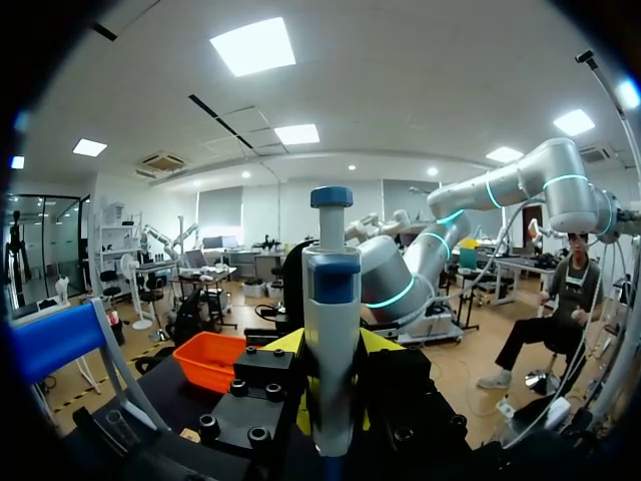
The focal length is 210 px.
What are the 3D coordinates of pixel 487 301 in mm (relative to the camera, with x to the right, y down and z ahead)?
(2616, 836, 2776)

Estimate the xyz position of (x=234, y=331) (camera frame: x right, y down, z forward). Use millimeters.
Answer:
(-1138, 956, 2228)

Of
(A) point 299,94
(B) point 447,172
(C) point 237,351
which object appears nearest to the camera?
(C) point 237,351

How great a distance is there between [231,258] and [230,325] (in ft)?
10.713

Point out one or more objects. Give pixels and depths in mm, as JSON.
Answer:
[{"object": "orange tray", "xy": [211, 359], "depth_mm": 490}]

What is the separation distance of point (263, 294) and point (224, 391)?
11.241ft

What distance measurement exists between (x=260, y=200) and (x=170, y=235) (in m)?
2.714

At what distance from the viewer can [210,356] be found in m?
0.492

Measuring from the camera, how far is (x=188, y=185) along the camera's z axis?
4587mm

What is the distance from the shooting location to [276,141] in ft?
9.897

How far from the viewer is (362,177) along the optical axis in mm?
5015

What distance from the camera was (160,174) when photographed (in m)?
3.443

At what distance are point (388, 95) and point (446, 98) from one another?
2.208 feet

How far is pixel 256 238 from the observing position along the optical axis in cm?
531.1

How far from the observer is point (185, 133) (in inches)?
84.59

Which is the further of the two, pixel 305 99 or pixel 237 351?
pixel 305 99

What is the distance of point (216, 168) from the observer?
3.553 meters

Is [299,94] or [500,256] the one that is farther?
[500,256]
